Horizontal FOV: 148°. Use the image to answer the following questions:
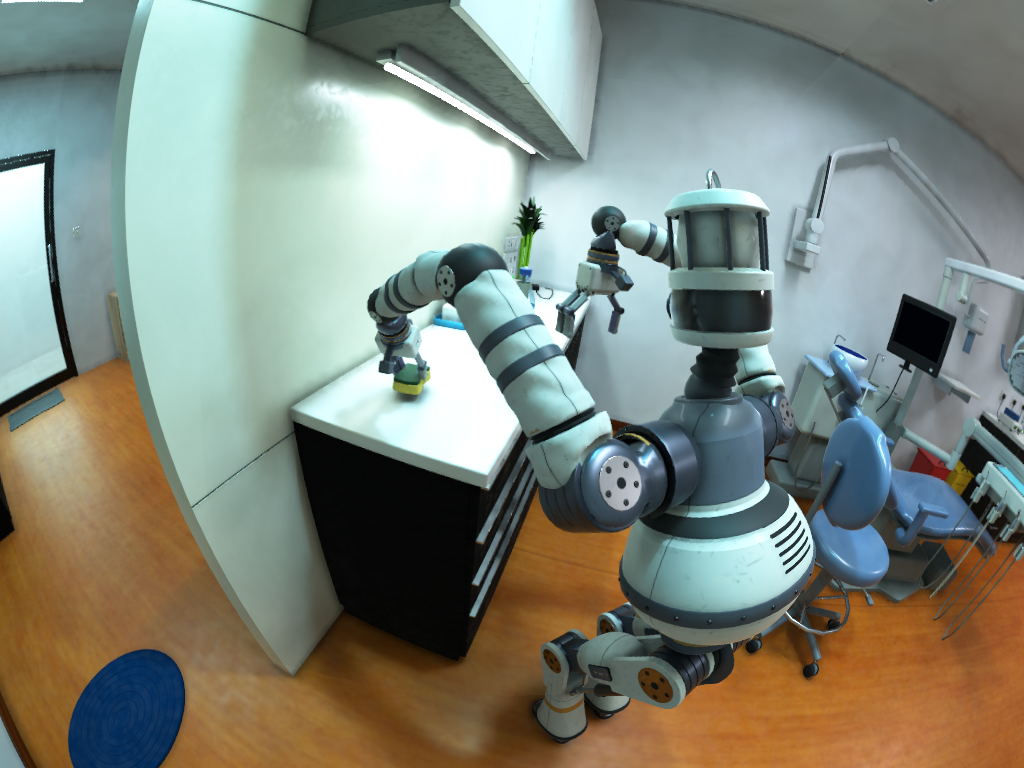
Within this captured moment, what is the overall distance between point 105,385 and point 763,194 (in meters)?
4.807

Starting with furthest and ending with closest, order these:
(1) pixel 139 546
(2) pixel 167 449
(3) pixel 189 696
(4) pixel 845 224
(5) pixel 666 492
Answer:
(4) pixel 845 224
(1) pixel 139 546
(3) pixel 189 696
(2) pixel 167 449
(5) pixel 666 492

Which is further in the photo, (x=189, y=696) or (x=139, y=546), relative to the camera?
(x=139, y=546)

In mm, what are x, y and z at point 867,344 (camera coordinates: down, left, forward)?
(-247, -2222, 1768)

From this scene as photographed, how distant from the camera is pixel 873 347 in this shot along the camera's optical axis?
5.767 ft

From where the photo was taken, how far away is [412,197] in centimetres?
104.6

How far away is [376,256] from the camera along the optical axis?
96.8 centimetres

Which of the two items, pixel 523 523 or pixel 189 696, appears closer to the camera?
pixel 189 696

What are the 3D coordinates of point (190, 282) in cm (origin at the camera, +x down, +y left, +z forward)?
(-16.1, 51.0, 47.0)

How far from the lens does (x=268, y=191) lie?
56.8cm

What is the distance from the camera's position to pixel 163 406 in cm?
46.2

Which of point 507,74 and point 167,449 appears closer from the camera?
point 167,449

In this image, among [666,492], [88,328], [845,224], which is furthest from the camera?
[88,328]

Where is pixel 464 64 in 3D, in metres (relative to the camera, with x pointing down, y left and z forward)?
(-0.726, 0.108, 0.693)

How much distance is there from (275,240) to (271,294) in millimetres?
105

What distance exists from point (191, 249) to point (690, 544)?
2.708 feet

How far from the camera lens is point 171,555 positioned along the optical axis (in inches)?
42.83

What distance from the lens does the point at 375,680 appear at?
926 mm

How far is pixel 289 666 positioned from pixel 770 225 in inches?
112.74

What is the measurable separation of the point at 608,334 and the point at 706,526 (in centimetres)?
194.3

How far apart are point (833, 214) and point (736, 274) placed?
2139 millimetres

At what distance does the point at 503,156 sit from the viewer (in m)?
1.632

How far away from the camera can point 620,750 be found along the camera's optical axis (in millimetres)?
778
